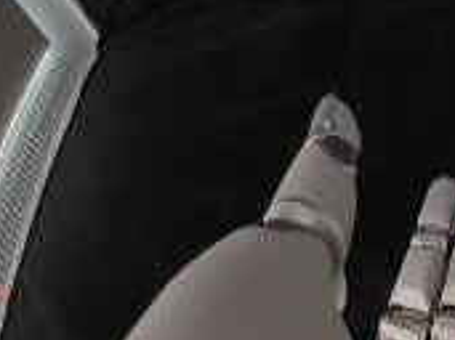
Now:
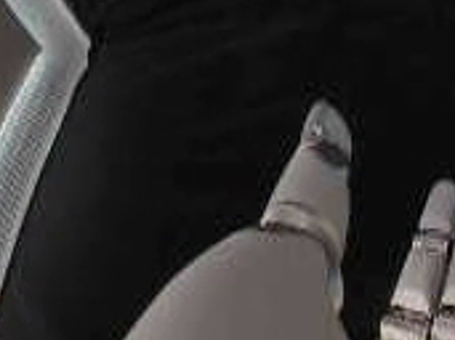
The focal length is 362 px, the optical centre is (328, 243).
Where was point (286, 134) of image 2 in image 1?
[294, 127]
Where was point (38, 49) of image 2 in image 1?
[46, 43]
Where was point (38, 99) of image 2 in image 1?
[47, 94]
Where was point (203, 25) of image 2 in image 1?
[211, 15]
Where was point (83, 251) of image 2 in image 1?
[94, 244]
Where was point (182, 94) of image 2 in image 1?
[190, 85]
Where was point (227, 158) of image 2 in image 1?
[236, 150]
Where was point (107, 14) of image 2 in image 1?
[115, 6]
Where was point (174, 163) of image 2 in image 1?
[183, 155]
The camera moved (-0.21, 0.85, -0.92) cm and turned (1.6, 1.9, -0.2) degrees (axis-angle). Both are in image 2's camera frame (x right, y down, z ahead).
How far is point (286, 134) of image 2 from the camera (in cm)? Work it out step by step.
In image 1: (294, 127)
Lens distortion: too large to triangulate
Estimated depth: about 85.4 cm
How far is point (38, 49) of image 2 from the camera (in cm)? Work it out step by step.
In image 1: (46, 43)
Lens distortion: too large to triangulate
Estimated depth: about 124.4 cm
